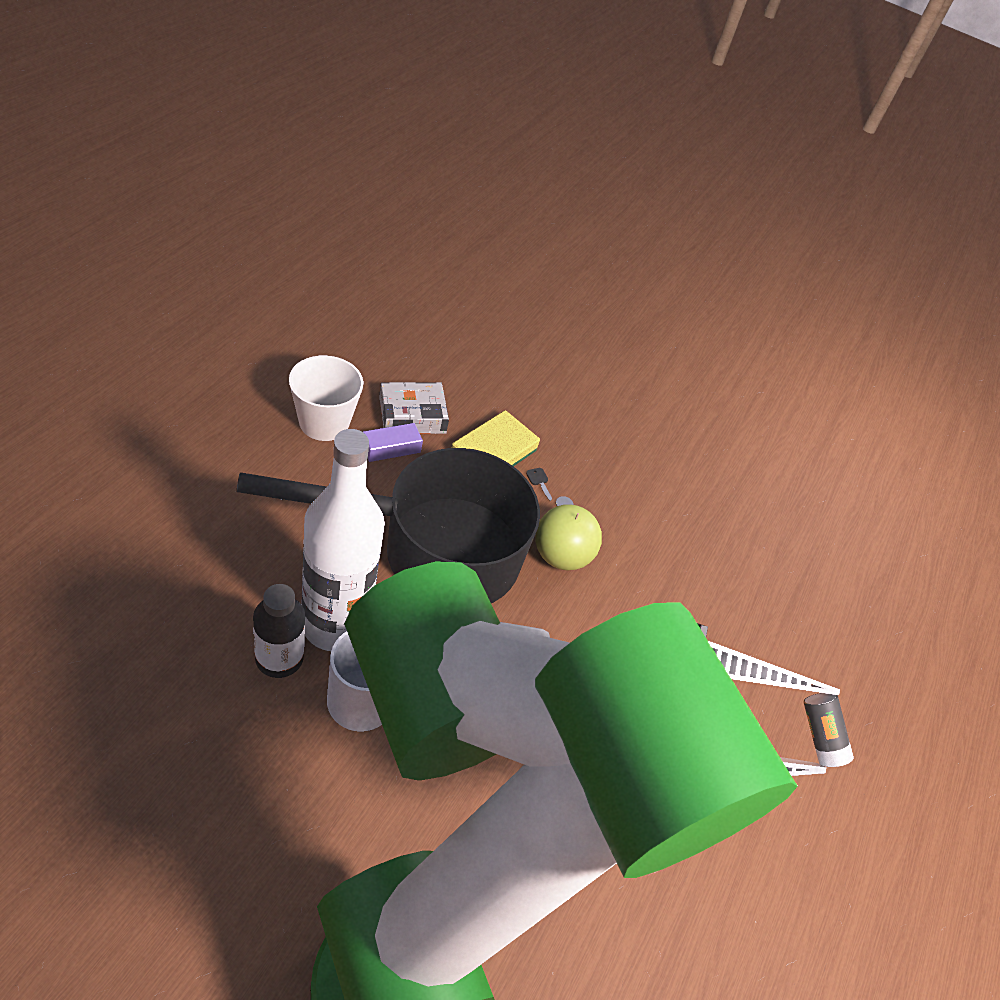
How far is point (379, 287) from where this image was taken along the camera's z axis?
1.389 metres

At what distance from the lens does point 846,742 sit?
27.27 inches

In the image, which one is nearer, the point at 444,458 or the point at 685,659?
the point at 685,659

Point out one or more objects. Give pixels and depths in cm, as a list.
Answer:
- battery (828, 730): 69.0 cm

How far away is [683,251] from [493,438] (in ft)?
2.067

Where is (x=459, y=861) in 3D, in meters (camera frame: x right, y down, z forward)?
(-0.026, 0.233, 0.587)

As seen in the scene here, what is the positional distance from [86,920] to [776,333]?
4.127 feet

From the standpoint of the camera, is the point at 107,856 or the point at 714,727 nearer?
the point at 714,727

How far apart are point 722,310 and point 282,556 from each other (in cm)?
86.2

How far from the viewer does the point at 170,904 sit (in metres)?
0.809

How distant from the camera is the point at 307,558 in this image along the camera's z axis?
88.6 centimetres

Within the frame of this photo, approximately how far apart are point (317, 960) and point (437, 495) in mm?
546

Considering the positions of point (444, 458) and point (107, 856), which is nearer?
point (107, 856)

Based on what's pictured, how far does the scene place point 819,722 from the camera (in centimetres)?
69.1

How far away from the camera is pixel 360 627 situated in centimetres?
62.5

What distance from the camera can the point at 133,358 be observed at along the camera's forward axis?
1.206 meters

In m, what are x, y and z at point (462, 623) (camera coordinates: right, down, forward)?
(-0.025, 0.082, 0.607)

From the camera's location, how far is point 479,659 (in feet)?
1.867
